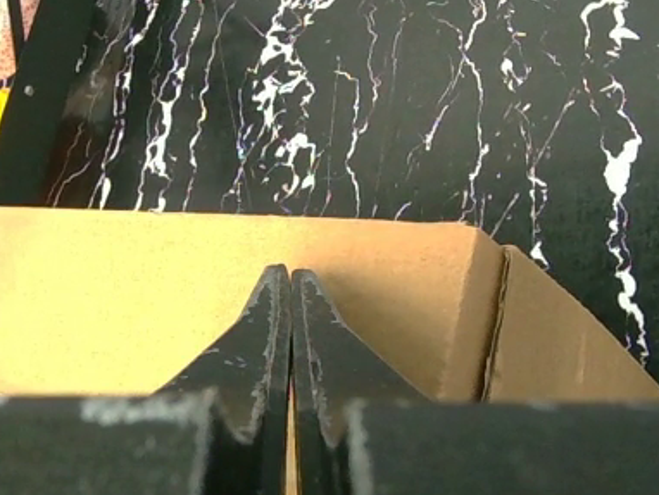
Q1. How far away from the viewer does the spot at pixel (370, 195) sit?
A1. 0.379 m.

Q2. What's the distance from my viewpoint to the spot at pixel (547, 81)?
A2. 0.340 m.

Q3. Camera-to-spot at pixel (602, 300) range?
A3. 0.298 m.

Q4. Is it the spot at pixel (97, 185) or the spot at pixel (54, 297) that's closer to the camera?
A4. The spot at pixel (54, 297).

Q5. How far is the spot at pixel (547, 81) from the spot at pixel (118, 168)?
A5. 0.326 m.

